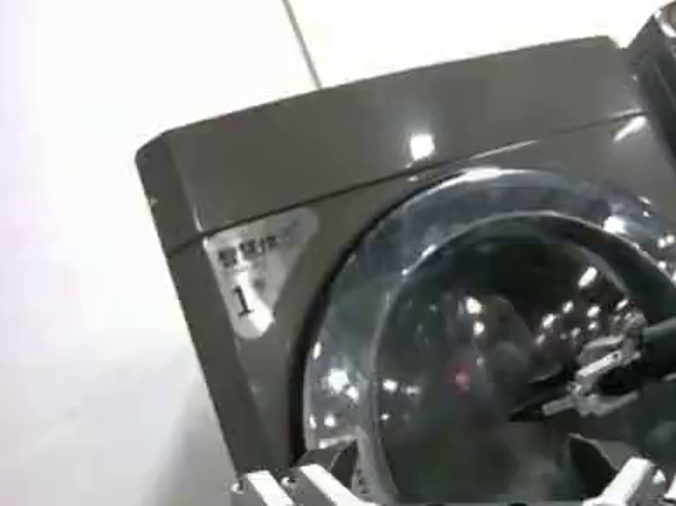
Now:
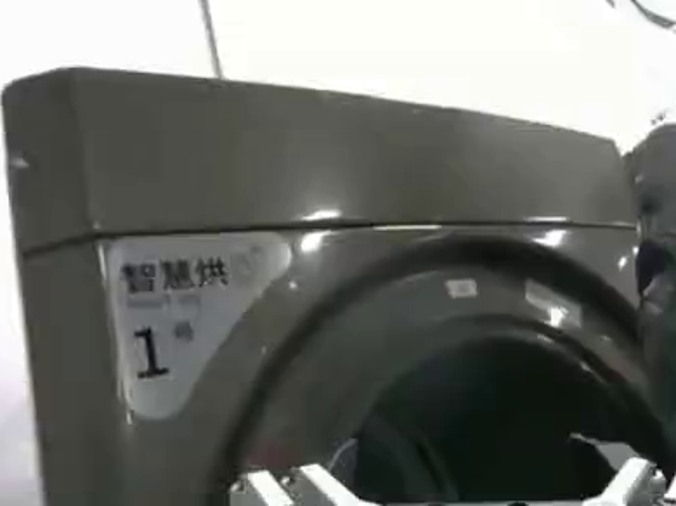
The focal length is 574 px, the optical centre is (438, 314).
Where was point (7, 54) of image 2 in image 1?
[148, 81]
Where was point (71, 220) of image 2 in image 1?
[187, 229]
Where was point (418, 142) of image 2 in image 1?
[407, 104]
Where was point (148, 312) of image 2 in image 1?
[237, 277]
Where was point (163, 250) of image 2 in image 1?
[239, 236]
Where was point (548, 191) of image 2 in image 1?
[532, 107]
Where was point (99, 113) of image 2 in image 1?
[185, 157]
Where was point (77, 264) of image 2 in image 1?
[195, 255]
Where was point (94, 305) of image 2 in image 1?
[209, 278]
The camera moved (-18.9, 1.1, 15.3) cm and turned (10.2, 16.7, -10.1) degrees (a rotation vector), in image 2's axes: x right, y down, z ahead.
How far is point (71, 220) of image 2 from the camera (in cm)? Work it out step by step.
Match in image 1: (187, 229)
Lens distortion: small
Corrected for the turn = (187, 229) rotated by (-10.2, -16.7, 10.1) degrees = (-26, 259)
Shift in x = -26 − 71 = -97 px
Pixels from centre = -26 − 438 = -464 px
Depth = (focal length × move right − pixels from centre × move ahead) / shift = (574 × (-18.9) − (-464) × 15.3) / (-97) = (-10848.6 − (-7099.2)) / (-97) = -3749.4 / (-97) = 38.7 cm
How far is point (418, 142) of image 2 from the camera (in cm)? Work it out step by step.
Match in image 1: (407, 104)
Lens distortion: small
Corrected for the turn = (407, 104) rotated by (-10.2, -16.7, 10.1) degrees = (268, 190)
Shift in x = 268 − 418 = -150 px
Pixels from centre = 268 − 438 = -170 px
Depth = (focal length × move right − pixels from centre × move ahead) / shift = (574 × (-18.9) − (-170) × 15.3) / (-150) = (-10848.6 − (-2601)) / (-150) = -8247.6 / (-150) = 55.0 cm
